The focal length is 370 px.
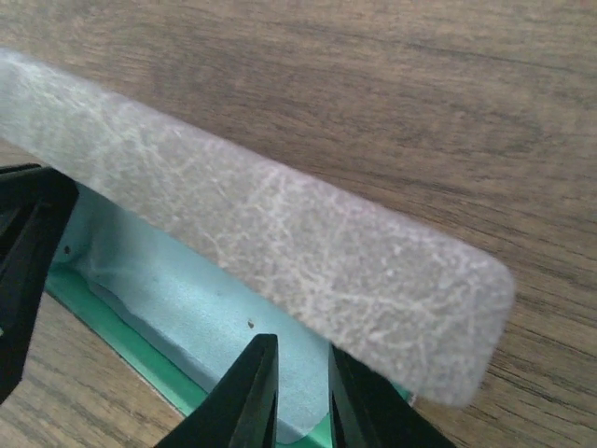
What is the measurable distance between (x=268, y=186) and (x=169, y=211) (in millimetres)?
17

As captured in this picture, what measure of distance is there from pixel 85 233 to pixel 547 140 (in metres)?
0.178

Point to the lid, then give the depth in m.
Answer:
(281, 232), 0.045 m

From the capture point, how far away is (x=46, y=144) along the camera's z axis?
0.066 meters

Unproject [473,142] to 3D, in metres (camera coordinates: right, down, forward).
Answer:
(0.058, -0.027, 0.119)

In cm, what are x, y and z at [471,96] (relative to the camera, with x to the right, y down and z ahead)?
(5.9, -4.3, 12.3)

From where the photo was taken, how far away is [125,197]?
58mm

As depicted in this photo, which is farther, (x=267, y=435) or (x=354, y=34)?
(x=354, y=34)

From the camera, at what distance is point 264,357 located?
0.263ft

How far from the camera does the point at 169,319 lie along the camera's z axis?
13.9 cm

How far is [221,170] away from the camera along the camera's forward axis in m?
0.049

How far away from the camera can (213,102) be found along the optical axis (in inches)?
6.23

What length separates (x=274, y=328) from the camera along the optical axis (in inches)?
4.97

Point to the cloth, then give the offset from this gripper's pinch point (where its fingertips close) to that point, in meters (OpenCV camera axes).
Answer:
(177, 299), offset (-0.048, -0.005, 0.045)

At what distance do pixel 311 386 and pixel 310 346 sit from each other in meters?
0.013

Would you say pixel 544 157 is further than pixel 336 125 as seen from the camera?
No

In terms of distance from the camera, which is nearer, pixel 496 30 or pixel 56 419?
pixel 496 30

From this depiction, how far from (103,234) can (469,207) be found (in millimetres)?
144

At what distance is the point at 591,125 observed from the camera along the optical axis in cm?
10.9
